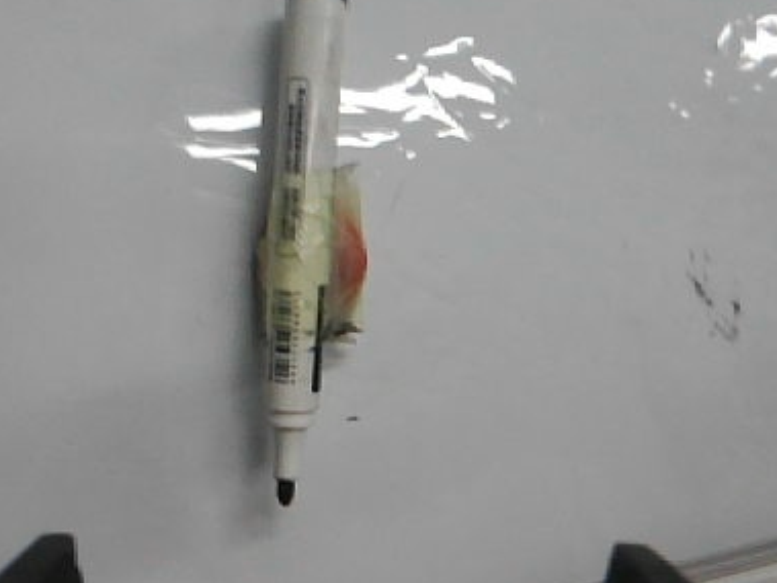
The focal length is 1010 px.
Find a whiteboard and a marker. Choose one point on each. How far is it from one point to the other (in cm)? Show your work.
Whiteboard: at (671, 122), depth ≈ 29.3 cm
Marker: at (296, 241), depth ≈ 24.7 cm
Gap across the image ≈ 11.3 cm
Depth gap = 29.3 - 24.7 = 4.6 cm
Straight-line distance = √(gap across the image² + depth gap²) = √(11.3² + 4.6²) = 12.2 cm
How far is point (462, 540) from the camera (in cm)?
30.3
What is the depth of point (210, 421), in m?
0.278
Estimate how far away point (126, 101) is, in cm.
25.8
